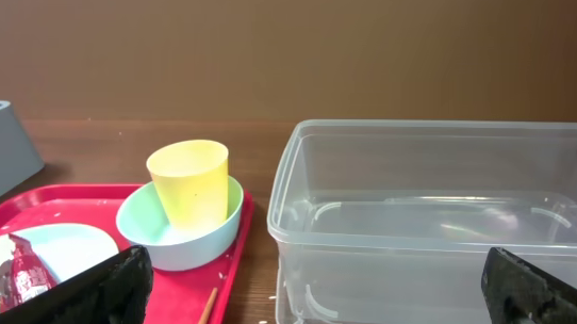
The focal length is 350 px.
Input: Of the right or left border of the picture, which does the yellow cup sit nearer to?
Output: left
Input: After a pan to centre the yellow cup that stops halfway, on which side of centre does the yellow cup remain, left or right?
Output: left
